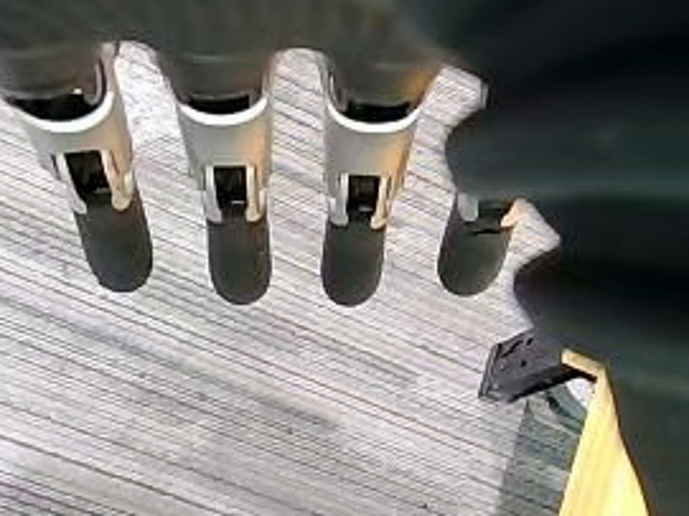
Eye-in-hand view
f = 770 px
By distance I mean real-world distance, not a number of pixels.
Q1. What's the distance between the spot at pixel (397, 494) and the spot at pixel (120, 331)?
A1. 9.3 inches

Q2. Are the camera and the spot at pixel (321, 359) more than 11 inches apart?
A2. yep

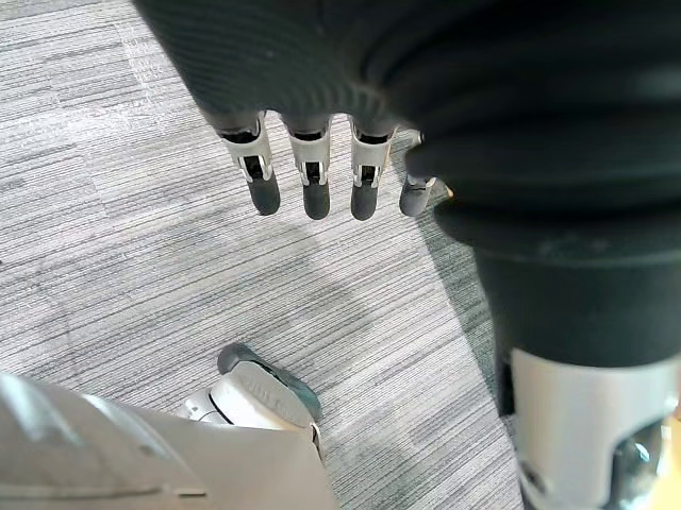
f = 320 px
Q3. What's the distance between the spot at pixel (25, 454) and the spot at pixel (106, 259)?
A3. 18.3 inches

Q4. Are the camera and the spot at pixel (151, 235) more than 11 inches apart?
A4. yep

